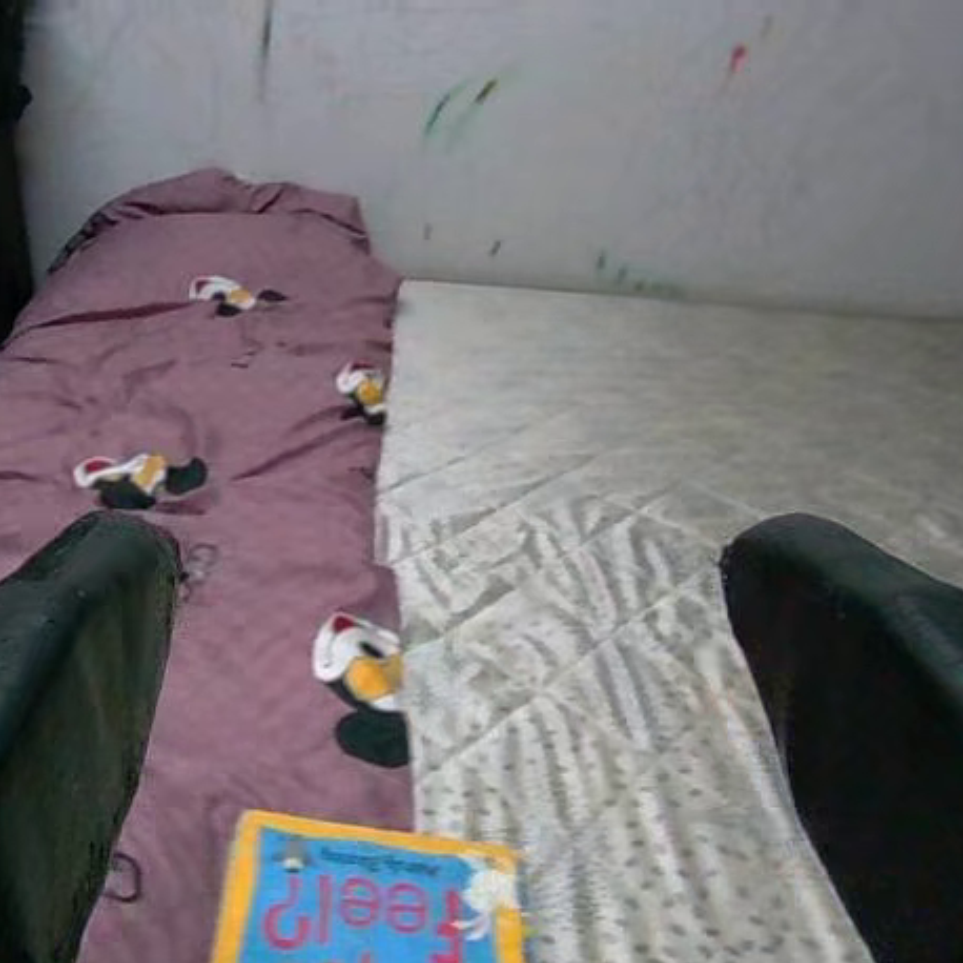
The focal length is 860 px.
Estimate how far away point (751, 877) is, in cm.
51.2
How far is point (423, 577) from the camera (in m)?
0.750
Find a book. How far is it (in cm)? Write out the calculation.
Pixel: (369, 924)
Endpoints: (221, 910), (516, 910)
Size in pixels = 516 - 221 = 295 px
Physical size ≈ 15.8 cm
Distance = focal length · physical size / size in pixels = 860 · 15.8 / 295 = 46.1 cm
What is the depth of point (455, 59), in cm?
132.9
